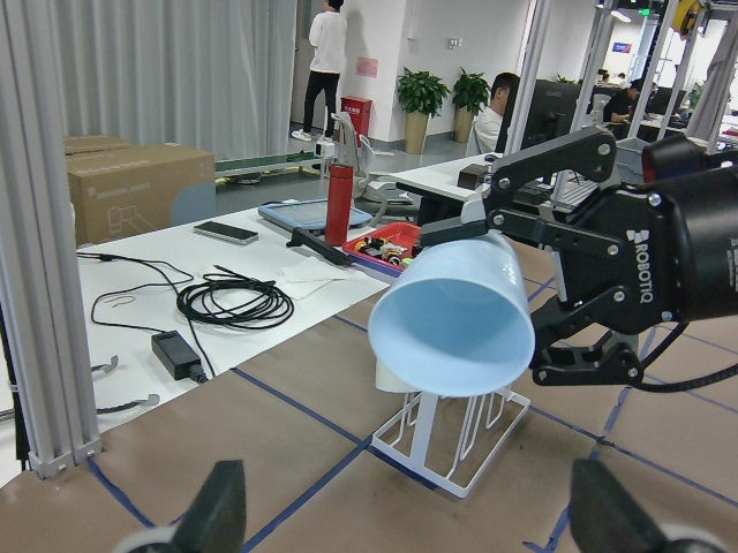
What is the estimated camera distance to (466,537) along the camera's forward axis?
0.57 metres

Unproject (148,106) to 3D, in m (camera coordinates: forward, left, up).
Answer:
(3.640, 1.523, 1.174)

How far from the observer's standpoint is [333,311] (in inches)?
44.77

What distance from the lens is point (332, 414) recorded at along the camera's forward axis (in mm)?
722

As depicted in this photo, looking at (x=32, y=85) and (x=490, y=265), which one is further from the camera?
(x=32, y=85)

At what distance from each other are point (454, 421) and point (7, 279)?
0.55 meters

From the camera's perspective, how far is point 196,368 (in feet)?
2.83

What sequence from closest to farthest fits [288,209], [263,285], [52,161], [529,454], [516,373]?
[516,373]
[52,161]
[529,454]
[263,285]
[288,209]

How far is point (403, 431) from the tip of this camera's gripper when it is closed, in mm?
560

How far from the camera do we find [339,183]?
1403 mm

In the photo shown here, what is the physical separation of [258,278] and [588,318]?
99.5 centimetres

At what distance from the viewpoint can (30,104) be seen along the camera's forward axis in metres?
0.43

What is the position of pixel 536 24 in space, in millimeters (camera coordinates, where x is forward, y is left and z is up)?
(1250, -386, 595)

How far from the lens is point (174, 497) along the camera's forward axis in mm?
565

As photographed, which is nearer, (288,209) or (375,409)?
(375,409)

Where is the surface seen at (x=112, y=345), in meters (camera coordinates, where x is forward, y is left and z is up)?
(0.925, 0.449, -0.115)

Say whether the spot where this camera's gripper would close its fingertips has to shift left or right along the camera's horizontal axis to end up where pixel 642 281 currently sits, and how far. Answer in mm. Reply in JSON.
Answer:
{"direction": "right", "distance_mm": 140}

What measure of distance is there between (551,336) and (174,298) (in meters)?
0.93

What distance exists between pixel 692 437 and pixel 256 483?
62.2 cm

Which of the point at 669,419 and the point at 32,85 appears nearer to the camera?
the point at 32,85

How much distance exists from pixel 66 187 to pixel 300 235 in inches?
37.35

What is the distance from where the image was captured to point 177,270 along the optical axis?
121.6 centimetres

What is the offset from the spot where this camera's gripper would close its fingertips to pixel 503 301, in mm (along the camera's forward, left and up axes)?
(162, -67, 44)

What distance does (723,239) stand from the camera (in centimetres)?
28.0

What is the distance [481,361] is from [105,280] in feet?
3.40

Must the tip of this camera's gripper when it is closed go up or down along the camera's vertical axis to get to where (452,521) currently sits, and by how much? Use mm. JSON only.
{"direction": "down", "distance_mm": 208}

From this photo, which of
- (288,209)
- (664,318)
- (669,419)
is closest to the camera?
(664,318)
